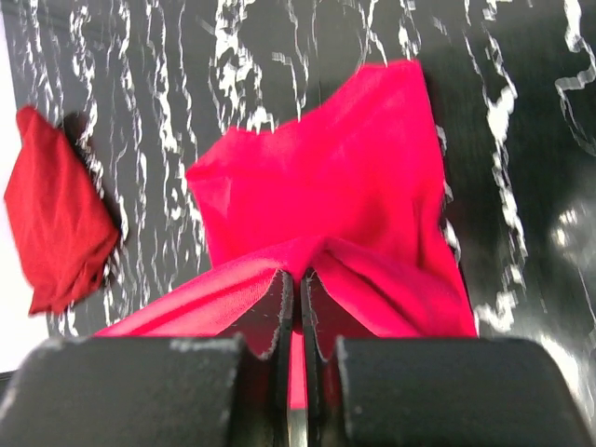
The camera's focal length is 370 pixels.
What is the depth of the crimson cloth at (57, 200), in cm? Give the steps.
True span ~ 26.9 cm
Opposite edges: (38, 112), (79, 299)
Span in the image = sqrt((79 - 38)**2 + (299 - 112)**2) = 191 px
Depth = focal length * true span / span in the image = 370 * 26.9 / 191 = 52.1 cm
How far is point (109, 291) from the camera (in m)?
0.506
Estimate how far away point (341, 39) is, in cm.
27.1
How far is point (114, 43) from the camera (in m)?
0.431
